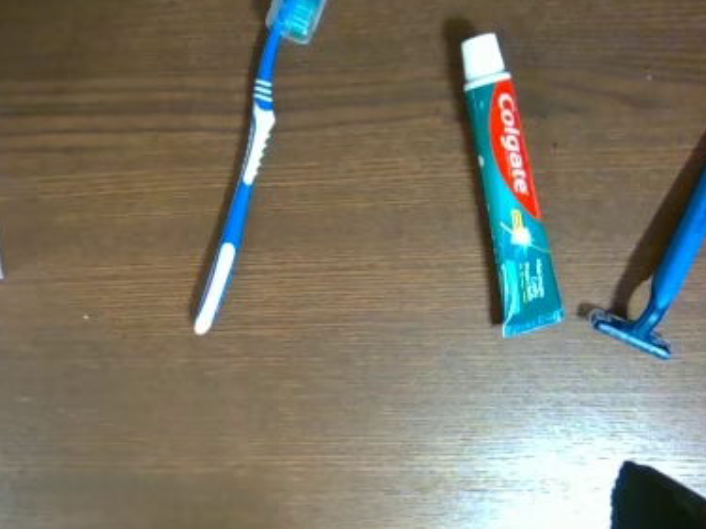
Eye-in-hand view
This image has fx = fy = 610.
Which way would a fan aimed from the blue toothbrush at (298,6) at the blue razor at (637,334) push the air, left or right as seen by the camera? right
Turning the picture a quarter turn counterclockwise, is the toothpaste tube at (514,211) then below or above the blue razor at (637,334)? below
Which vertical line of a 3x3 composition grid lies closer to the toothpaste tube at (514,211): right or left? right
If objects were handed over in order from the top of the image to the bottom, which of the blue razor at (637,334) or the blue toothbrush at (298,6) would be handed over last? the blue razor
